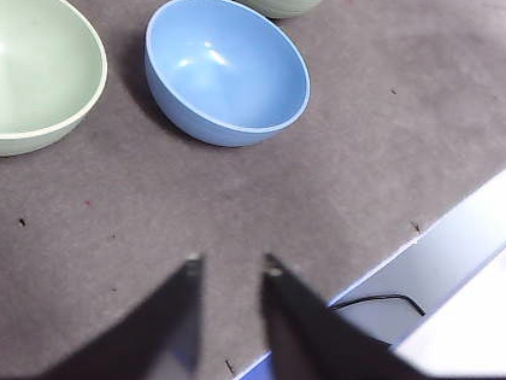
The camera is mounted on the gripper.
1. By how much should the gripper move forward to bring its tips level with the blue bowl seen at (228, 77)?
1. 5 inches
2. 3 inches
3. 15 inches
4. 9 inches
3
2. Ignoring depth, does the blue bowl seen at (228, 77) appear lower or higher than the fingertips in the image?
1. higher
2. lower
1
